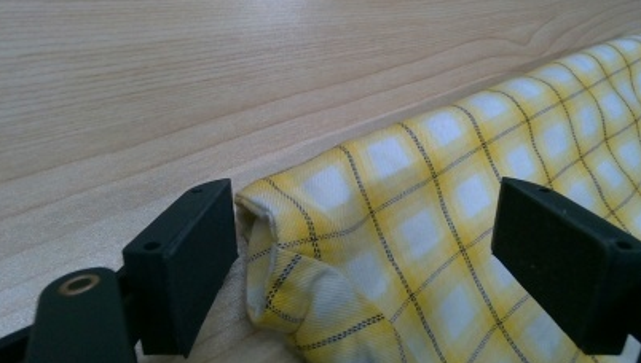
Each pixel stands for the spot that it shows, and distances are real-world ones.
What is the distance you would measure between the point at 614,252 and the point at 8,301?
140 millimetres

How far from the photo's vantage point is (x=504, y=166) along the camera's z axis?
5.58 inches

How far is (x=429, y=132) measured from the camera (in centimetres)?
13.3

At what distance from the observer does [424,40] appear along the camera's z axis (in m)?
0.191

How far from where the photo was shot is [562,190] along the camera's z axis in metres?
0.154

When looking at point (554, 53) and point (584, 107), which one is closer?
point (584, 107)

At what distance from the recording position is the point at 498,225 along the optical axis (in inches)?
3.74

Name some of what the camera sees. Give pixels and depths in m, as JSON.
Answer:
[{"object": "cloth", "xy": [434, 226], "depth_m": 0.124}]

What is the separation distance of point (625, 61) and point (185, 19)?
0.823 ft

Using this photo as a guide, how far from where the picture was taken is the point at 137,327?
6.6 centimetres

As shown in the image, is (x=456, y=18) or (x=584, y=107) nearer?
(x=584, y=107)

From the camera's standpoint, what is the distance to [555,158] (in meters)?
0.156

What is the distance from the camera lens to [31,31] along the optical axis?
0.406 feet

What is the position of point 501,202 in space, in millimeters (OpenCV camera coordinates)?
(49, 6, 93)

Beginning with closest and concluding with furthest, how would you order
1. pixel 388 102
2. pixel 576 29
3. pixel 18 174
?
pixel 18 174 < pixel 388 102 < pixel 576 29

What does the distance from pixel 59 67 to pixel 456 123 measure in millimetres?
148

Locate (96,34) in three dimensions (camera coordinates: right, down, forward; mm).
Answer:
(-85, -56, 131)

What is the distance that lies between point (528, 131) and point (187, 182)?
0.143m
